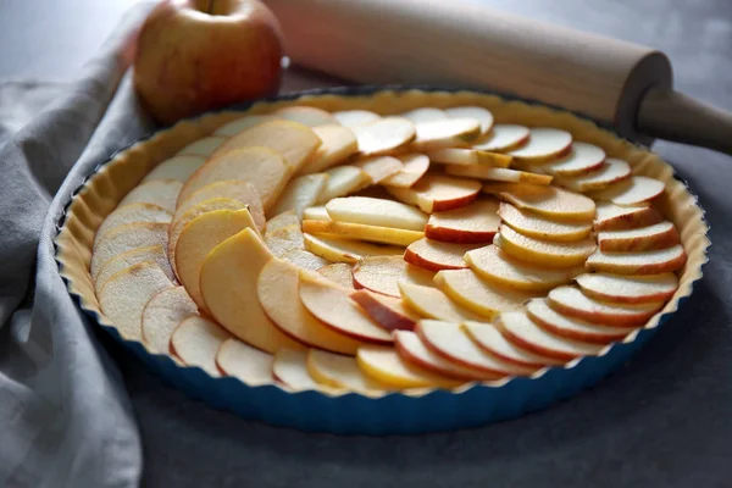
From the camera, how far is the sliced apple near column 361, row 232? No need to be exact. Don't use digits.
six hundred seven millimetres

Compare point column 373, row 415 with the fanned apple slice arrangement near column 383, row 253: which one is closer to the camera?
point column 373, row 415

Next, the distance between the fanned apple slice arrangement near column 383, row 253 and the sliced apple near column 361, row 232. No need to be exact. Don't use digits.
thirteen millimetres

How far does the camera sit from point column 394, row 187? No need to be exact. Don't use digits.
six hundred forty-three millimetres

